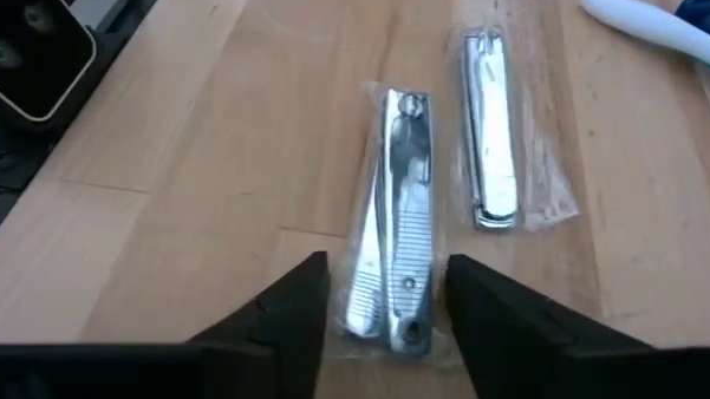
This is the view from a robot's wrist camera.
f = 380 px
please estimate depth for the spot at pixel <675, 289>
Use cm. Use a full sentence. The depth of the spot at pixel <675, 289> is 10.7 centimetres.
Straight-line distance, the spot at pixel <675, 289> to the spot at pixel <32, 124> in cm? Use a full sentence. Going straight from the spot at pixel <675, 289> to the spot at pixel <32, 124> covers 19.4 centimetres.
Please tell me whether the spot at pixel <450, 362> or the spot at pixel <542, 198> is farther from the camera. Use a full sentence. Of the spot at pixel <450, 362> and the spot at pixel <542, 198>, the one farther from the camera is the spot at pixel <542, 198>.
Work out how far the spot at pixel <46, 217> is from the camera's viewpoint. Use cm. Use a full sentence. The depth at the spot at pixel <46, 217> is 10.3 centimetres.
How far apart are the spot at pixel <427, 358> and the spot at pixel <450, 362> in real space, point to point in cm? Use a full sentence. The estimated distance from the spot at pixel <450, 362> to the spot at pixel <427, 358> is 0.6 centimetres.
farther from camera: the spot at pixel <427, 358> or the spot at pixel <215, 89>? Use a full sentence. Between the spot at pixel <427, 358> and the spot at pixel <215, 89>, the more distant from the lens is the spot at pixel <215, 89>.
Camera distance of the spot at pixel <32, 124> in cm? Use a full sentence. The spot at pixel <32, 124> sits 11.5 centimetres from the camera.
